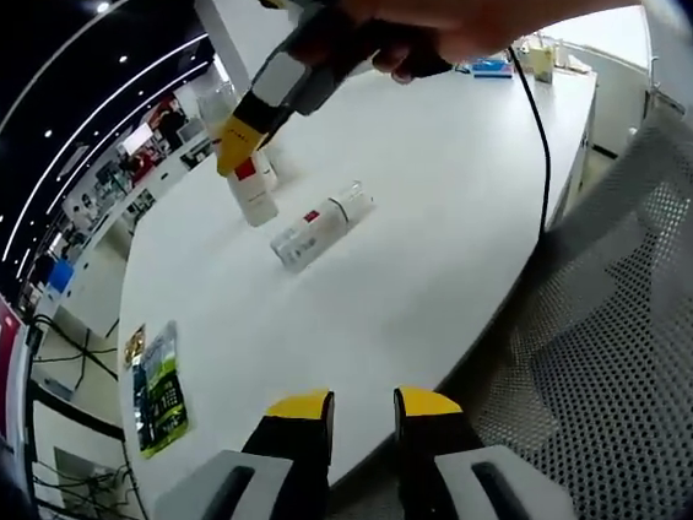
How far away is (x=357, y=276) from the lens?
230 mm

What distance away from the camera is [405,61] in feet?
0.472

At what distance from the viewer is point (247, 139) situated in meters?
0.140

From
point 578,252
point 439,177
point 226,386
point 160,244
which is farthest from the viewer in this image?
point 160,244

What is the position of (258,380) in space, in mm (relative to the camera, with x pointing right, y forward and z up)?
(-76, 193, -101)

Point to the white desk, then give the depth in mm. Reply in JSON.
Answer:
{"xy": [421, 256], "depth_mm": 220}

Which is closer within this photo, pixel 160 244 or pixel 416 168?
pixel 416 168

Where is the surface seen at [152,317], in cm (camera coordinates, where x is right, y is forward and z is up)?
(-30.8, 31.8, -8.5)

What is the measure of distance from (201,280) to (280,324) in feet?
0.577

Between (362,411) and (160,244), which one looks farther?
(160,244)

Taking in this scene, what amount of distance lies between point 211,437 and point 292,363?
10.9 cm

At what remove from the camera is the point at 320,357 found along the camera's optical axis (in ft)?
0.621

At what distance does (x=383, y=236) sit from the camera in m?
0.253

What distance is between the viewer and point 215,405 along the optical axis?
0.616 ft

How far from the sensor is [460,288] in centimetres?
18.6

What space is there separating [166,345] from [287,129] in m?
0.666

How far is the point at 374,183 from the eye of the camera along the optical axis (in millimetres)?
322

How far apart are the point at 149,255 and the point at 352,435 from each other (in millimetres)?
610
